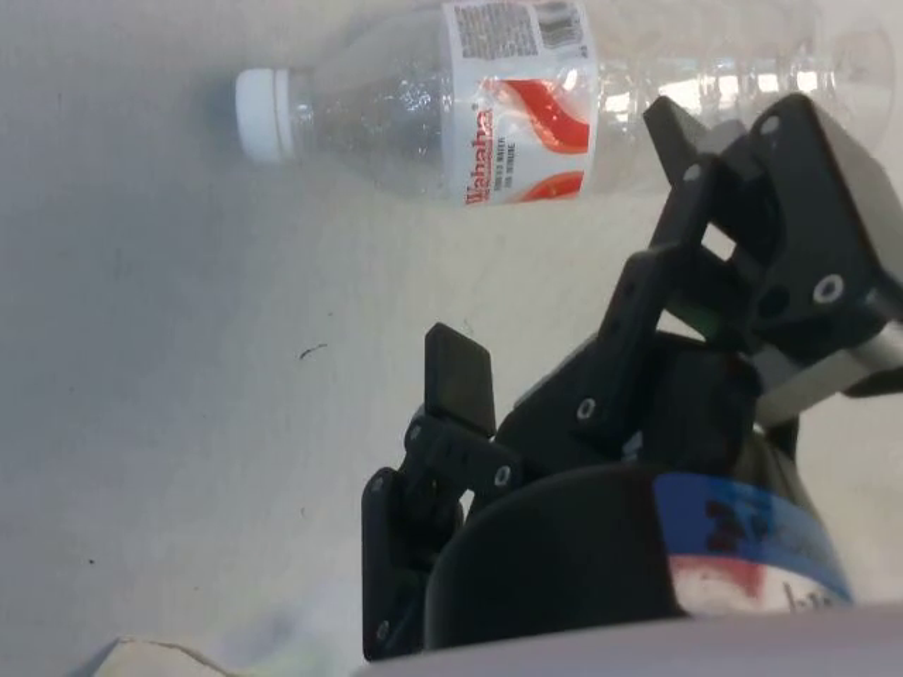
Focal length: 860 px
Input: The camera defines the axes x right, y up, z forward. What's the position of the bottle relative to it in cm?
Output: (0.4, 8.2, 28.1)
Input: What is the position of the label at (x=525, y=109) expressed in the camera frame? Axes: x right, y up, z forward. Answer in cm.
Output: (2.3, 8.1, 28.3)
